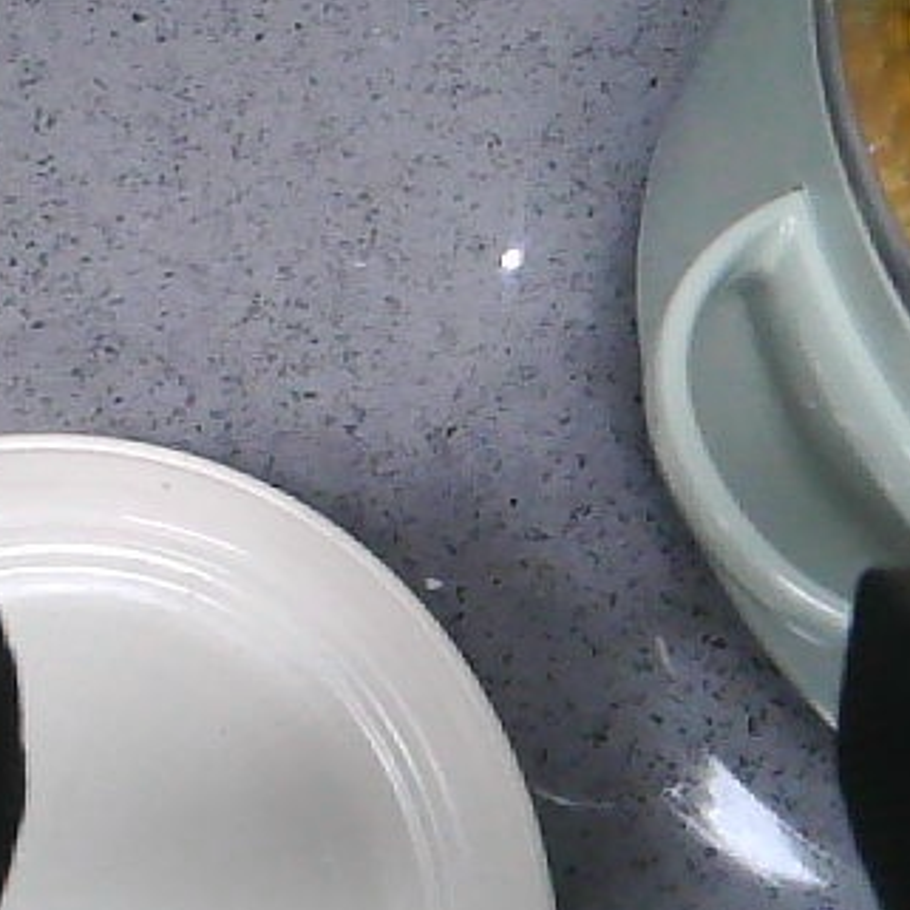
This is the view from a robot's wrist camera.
from the fingertips, is the white plate at pixel (282, 860) under 40 centimetres away
Answer yes or no.
yes
